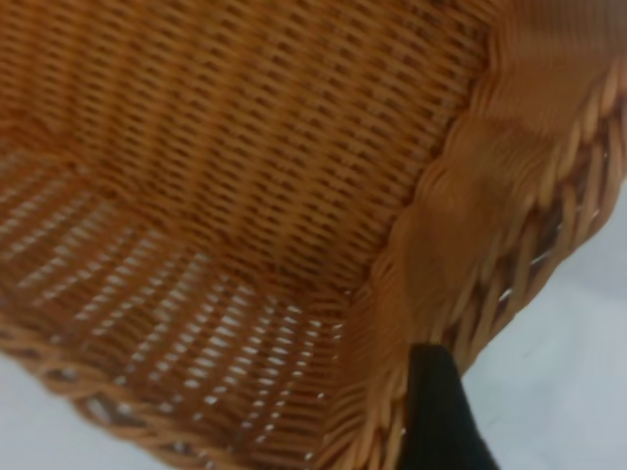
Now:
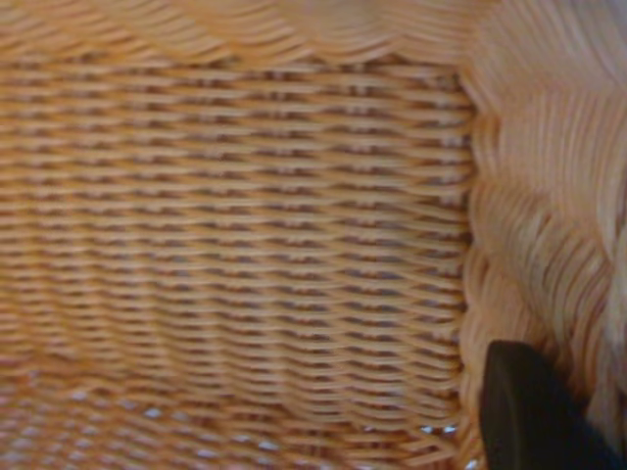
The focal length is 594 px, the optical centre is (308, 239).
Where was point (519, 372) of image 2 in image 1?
on the gripper
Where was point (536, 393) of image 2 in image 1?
on the gripper
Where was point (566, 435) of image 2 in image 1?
on the gripper
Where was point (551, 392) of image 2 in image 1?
on the gripper
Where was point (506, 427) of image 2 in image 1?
on the gripper
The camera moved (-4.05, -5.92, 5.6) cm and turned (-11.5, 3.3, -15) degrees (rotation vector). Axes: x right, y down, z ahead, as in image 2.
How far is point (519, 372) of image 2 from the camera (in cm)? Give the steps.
Same point in image 1: it moves with the camera, so can't triangulate
Depth by eye ≈ 11.0 cm
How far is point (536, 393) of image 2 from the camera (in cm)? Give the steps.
Same point in image 1: it moves with the camera, so can't triangulate
Depth by eye ≈ 10.3 cm
